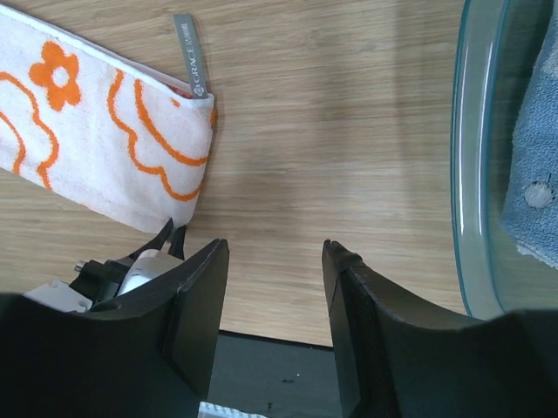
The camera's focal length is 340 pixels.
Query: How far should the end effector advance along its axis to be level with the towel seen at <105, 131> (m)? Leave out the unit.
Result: 0.14
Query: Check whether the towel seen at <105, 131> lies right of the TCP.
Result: no
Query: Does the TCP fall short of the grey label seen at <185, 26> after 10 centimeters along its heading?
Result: yes
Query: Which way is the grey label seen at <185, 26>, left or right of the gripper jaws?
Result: left
